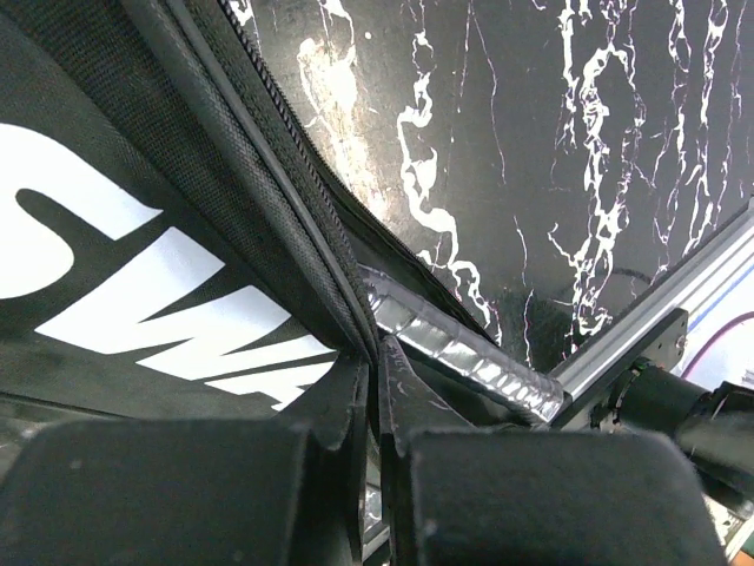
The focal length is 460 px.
The range from the camera to the zipper seen at 443,291 is 25 cm.
Measured left/right from the fingertips, the zipper seen at 443,291 sits 4 cm to the right.
